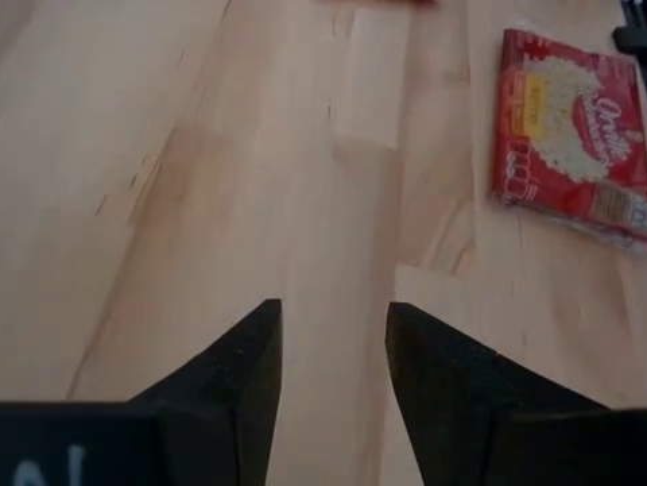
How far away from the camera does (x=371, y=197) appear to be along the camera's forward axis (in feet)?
0.838

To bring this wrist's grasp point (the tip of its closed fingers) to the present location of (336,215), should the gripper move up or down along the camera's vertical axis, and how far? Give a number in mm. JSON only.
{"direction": "up", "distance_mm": 35}

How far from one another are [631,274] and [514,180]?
9.1 centimetres

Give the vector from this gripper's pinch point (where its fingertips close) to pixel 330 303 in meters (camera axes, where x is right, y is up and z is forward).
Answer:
(-0.001, -0.010, 0.111)

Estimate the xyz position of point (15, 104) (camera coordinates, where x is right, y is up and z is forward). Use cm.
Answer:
(-17.2, 7.7, 23.4)

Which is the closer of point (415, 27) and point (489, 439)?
point (489, 439)

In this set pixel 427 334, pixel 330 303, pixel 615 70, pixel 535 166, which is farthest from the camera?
pixel 615 70

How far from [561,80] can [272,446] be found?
305 millimetres

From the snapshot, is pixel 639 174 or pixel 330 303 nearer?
pixel 330 303

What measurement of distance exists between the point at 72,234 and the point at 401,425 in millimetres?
182

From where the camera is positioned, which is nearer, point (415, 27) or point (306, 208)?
point (306, 208)

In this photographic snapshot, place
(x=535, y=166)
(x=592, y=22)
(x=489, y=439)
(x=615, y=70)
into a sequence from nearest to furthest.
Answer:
(x=489, y=439)
(x=535, y=166)
(x=615, y=70)
(x=592, y=22)

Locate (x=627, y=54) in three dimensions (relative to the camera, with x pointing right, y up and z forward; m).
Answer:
(0.253, 0.157, 0.375)

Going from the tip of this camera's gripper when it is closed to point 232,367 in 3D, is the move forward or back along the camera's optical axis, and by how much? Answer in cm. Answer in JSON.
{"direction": "back", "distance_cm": 4.1}

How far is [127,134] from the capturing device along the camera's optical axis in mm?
240

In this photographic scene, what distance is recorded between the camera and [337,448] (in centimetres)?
19.0

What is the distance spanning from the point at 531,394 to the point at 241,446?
42 millimetres

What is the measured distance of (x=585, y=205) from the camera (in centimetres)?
26.6

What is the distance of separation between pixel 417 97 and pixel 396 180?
0.243ft

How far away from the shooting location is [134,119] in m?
0.246

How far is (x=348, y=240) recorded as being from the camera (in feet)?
0.784

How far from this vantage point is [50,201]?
0.698 feet

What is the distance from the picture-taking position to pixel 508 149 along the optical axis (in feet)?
0.904

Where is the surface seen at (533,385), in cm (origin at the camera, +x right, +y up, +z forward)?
(3.1, -2.1, 6.6)

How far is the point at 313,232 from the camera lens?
237 mm

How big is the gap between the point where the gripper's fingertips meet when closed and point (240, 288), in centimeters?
11.3

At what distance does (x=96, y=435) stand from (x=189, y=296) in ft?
0.590
